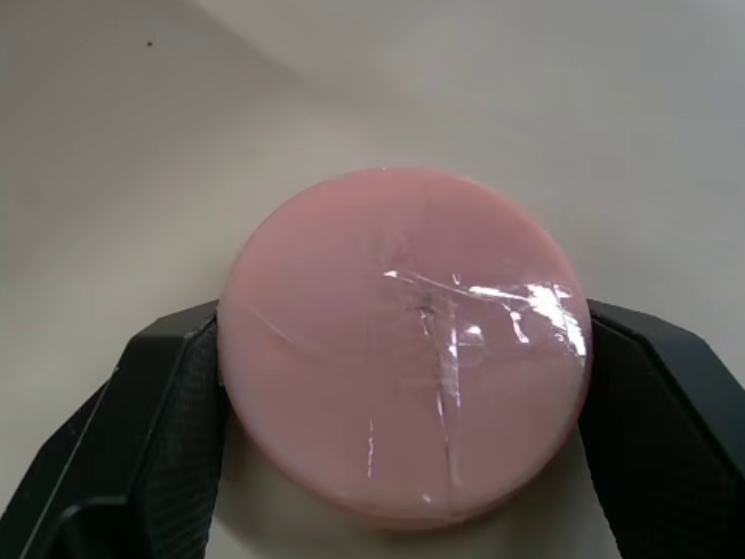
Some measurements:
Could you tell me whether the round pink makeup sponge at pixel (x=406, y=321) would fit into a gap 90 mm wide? Yes.
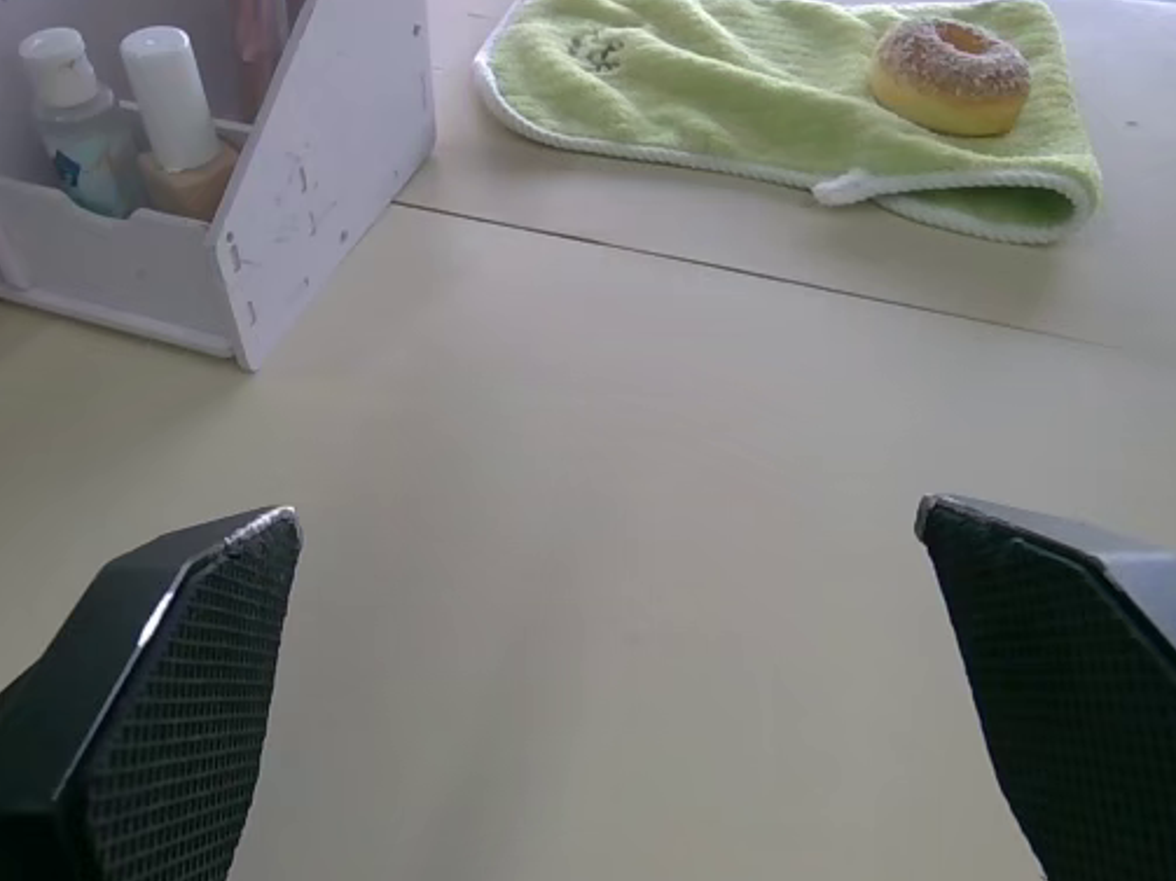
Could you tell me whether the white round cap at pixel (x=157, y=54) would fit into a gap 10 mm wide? No.
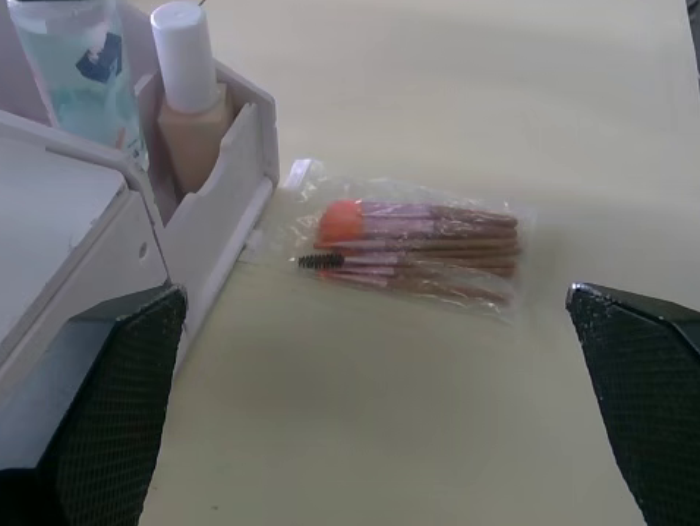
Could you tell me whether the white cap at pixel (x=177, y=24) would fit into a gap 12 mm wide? No.
